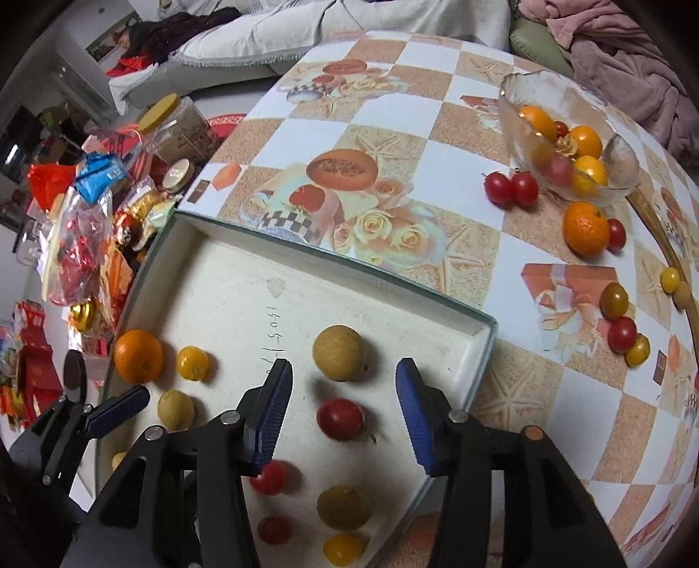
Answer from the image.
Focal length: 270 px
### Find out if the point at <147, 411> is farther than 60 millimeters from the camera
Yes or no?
yes

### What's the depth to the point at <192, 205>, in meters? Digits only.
0.202

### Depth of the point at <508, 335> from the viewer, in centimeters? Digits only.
12.8

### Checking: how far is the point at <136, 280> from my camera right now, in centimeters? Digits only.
14.9

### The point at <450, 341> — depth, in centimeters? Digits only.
13.2

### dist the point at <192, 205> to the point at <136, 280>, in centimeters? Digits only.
8.9

